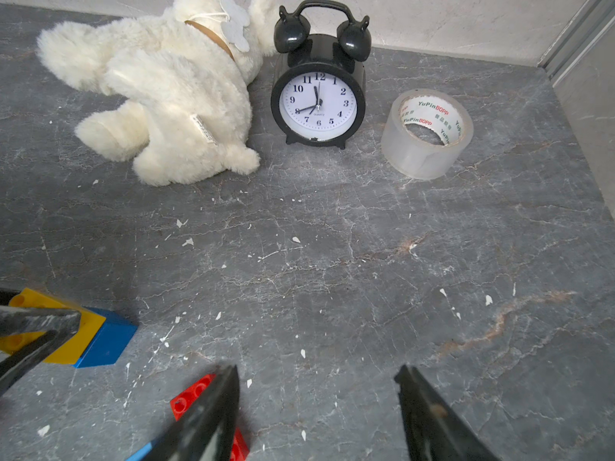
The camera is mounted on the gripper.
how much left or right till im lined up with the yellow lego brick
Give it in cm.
18.4 centimetres left
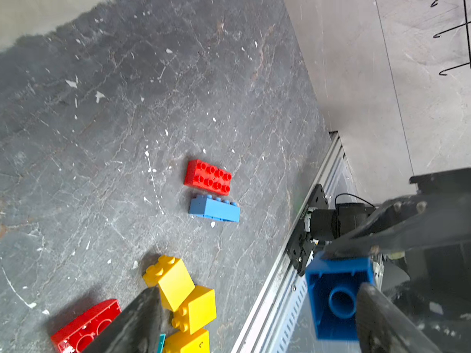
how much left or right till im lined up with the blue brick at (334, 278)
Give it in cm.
4.0 centimetres right
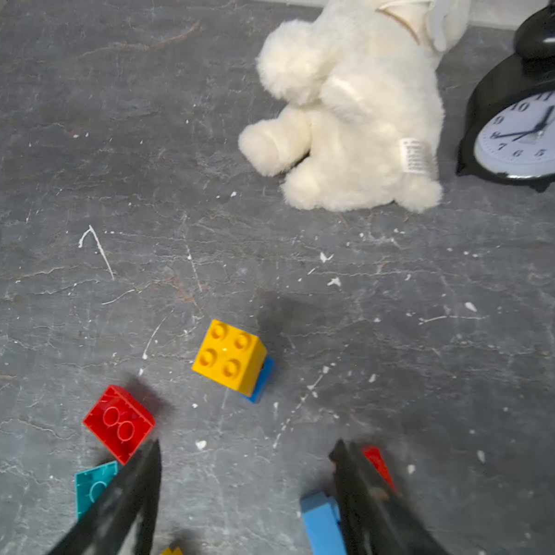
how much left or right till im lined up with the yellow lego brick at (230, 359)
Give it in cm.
1.5 centimetres left
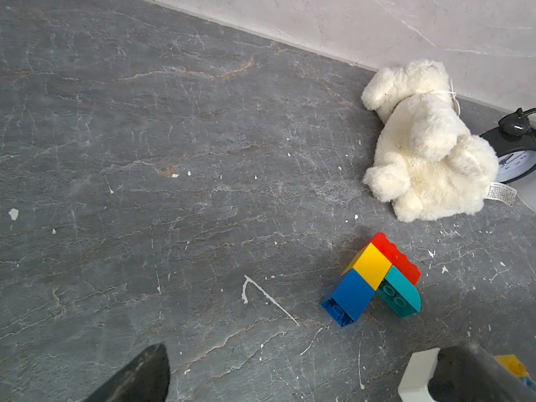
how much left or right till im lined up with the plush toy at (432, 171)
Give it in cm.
15.2 centimetres right
